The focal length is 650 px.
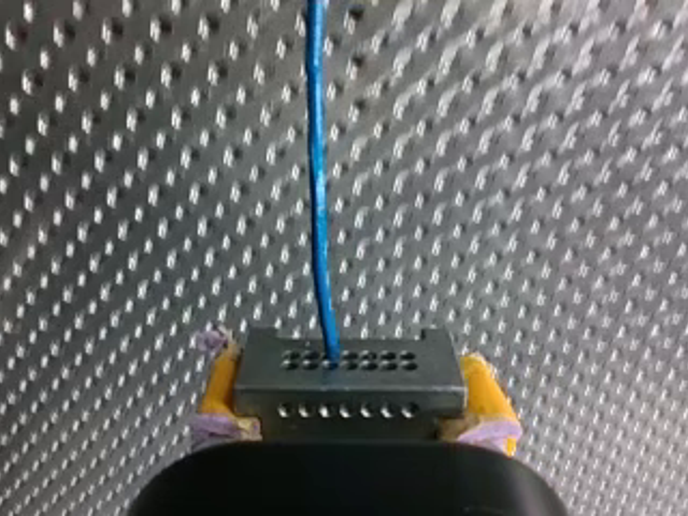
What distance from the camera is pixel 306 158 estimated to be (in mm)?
307

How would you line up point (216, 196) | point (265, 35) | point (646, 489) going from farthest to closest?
1. point (646, 489)
2. point (216, 196)
3. point (265, 35)

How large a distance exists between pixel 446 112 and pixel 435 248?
7.6cm

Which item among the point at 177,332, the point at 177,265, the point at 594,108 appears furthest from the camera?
the point at 177,332

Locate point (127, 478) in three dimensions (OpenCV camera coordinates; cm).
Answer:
(-15.3, 15.6, 45.5)

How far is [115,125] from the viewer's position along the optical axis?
0.295 meters

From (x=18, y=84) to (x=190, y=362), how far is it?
0.179 meters

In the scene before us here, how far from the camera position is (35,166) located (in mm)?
306

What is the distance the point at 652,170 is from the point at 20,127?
0.297 m

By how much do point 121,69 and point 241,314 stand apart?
0.146 metres

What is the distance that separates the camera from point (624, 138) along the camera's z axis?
0.307m

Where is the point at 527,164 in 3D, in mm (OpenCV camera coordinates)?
(88, -45, 313)

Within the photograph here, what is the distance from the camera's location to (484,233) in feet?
1.105

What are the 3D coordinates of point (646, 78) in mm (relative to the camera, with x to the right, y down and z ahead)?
(133, -79, 290)

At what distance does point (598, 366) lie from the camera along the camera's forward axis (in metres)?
0.400

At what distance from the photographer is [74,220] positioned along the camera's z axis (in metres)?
0.324

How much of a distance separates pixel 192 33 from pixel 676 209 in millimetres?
249

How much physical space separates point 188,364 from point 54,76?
18.1 cm

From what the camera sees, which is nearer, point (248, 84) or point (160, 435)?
point (248, 84)

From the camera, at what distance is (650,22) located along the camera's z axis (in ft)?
0.903

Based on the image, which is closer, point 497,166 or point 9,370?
point 497,166

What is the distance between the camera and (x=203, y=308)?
36.2 cm

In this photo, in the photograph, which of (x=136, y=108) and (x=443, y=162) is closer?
(x=136, y=108)
